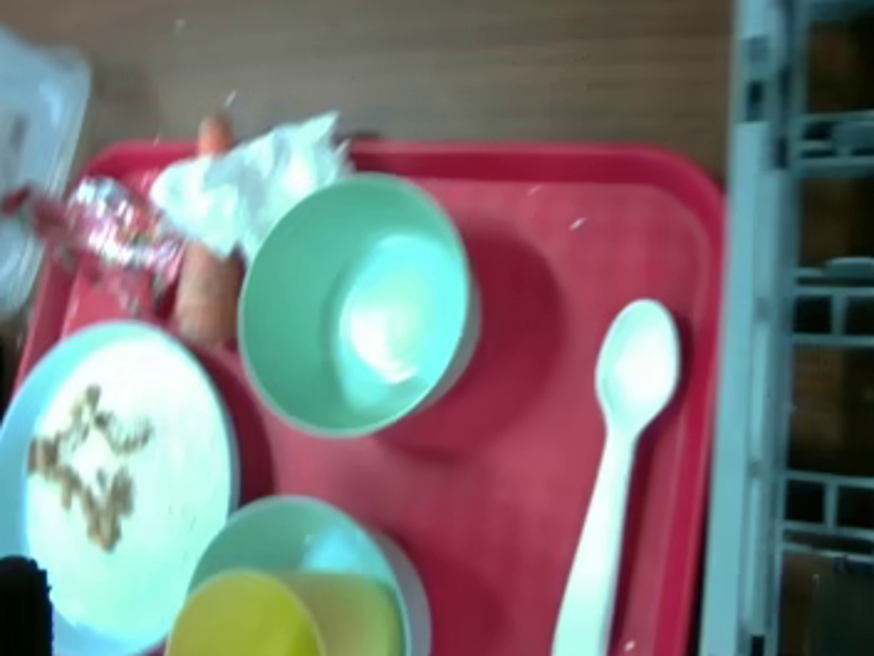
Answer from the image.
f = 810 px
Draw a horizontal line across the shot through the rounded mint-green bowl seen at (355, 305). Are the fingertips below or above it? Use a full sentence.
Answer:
In the shot, the fingertips are below the rounded mint-green bowl seen at (355, 305).
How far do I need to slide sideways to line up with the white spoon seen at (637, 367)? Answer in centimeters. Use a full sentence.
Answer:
For the fingers to line up with the white spoon seen at (637, 367), the hand should shift 8.6 cm right.
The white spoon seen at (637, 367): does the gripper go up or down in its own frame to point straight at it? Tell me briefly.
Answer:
Move down.
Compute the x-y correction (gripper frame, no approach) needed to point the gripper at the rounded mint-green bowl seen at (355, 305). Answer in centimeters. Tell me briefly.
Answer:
You'd move 3.9 cm left and 10.0 cm down.
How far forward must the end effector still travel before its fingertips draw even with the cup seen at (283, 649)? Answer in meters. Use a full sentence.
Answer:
Ignoring sideways offset, the cup seen at (283, 649) is ahead of the fingertips along the approach axis by 0.166 m.
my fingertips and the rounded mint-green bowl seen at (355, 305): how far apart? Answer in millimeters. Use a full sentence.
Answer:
Right now, the rounded mint-green bowl seen at (355, 305) is 319 mm from the gripper tips.
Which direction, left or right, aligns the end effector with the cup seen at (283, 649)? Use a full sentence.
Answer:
Horizontally, the cup seen at (283, 649) is offset from the gripper to the left.
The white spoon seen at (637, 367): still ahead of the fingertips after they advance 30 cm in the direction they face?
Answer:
nope
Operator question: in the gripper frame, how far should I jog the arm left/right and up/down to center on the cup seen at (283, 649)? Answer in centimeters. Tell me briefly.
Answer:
Move 6.0 cm left and 19.2 cm down.
